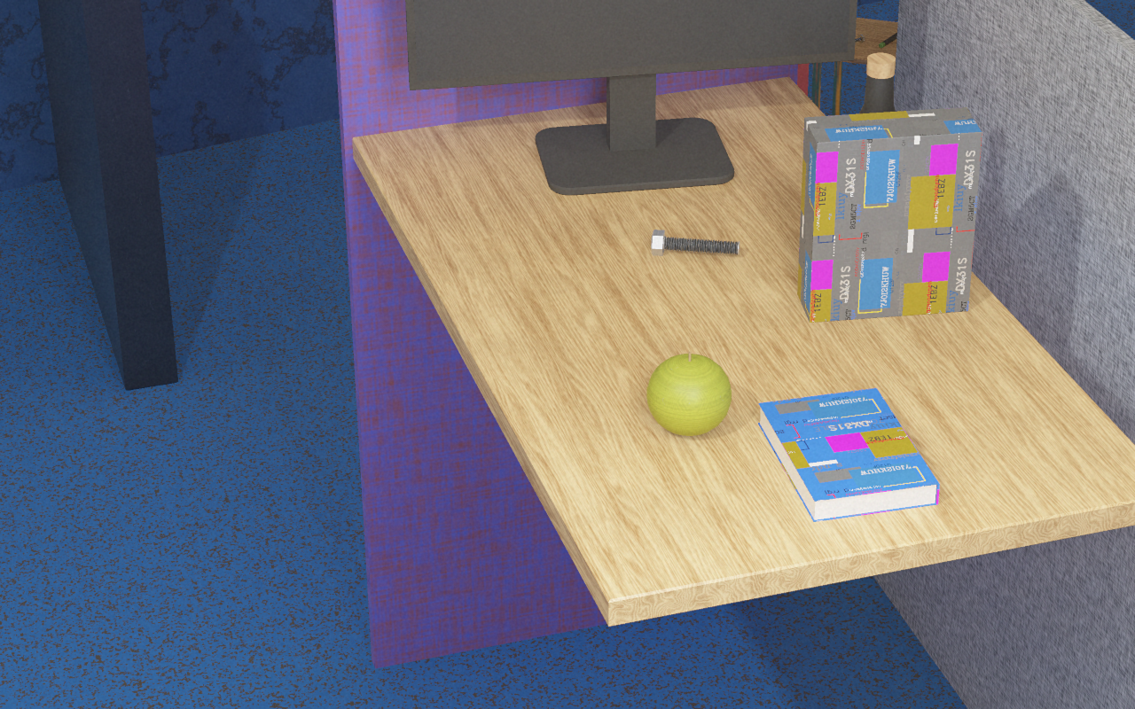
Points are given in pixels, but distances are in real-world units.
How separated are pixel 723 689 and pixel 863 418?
3.445 ft

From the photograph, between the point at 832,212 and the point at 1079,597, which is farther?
the point at 1079,597

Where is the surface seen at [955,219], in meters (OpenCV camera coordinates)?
(0.404, -0.141, 2.687)

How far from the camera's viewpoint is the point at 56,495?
391.3 cm

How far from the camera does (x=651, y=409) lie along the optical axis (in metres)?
2.519

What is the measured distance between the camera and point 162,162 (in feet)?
16.088

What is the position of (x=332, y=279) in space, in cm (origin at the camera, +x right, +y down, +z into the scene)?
(-41.0, -13.1, 449.6)

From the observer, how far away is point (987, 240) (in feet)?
10.327

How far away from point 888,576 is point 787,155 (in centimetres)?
82.1

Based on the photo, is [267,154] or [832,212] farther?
[267,154]

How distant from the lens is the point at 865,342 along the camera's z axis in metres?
2.691

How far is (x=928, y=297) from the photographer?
273.0 cm

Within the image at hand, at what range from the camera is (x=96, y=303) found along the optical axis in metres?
4.430

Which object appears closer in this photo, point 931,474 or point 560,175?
point 931,474

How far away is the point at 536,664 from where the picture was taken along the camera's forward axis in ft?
11.610

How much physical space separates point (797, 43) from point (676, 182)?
0.717 feet

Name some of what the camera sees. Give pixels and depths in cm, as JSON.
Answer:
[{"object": "bolt", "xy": [690, 245], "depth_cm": 284.9}, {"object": "monitor", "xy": [630, 69], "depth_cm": 300.8}]

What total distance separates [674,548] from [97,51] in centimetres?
182.2
